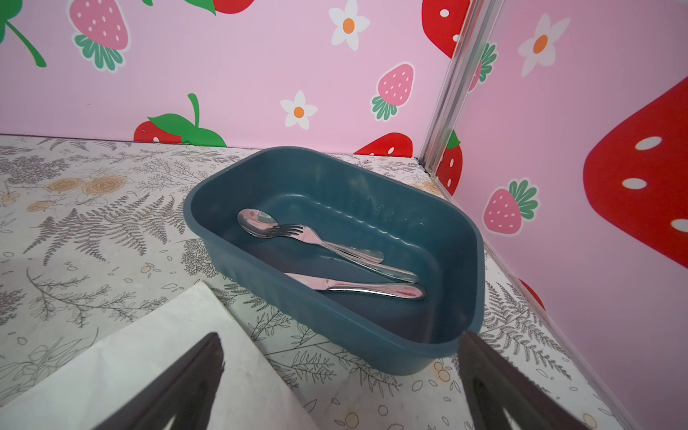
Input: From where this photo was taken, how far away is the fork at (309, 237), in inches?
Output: 10.4 inches
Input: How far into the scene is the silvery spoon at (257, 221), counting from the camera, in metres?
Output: 0.258 metres
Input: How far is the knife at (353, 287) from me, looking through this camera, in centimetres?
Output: 22.9 centimetres
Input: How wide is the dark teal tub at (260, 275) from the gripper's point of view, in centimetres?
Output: 16.6 centimetres
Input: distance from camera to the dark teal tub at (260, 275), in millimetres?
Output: 162 millimetres
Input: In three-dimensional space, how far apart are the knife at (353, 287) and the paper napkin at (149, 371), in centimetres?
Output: 16.0 centimetres
